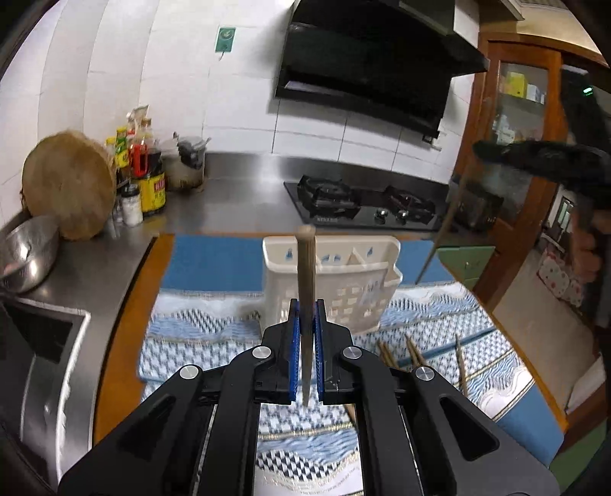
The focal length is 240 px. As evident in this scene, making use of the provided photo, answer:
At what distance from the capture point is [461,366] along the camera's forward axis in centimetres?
30.0

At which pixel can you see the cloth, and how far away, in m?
[199,336], 0.296 m

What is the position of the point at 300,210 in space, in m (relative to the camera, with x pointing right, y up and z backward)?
(-0.027, 0.123, -0.799)

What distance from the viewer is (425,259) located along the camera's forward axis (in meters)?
0.571

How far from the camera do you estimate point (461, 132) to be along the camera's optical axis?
1164 millimetres

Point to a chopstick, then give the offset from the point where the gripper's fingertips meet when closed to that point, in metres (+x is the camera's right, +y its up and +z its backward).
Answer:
[306, 267], offset (0.000, 0.027, 0.042)

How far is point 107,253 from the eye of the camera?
0.418 metres

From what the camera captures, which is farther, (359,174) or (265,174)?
(359,174)

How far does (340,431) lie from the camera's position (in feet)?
0.707

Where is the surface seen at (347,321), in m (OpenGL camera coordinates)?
(0.056, -0.105, -0.319)

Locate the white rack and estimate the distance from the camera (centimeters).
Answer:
(359, 305), 30.4 centimeters

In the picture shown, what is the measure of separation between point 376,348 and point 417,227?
2.225 ft

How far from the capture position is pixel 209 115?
32.95 inches

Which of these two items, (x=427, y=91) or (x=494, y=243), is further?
(x=494, y=243)

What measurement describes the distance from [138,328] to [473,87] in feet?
6.270

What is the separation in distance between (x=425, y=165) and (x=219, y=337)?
1.401m

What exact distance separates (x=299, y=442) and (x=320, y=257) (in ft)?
0.791

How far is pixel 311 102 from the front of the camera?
0.871m

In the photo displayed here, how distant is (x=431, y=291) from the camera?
475 mm

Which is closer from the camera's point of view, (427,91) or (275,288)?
(275,288)
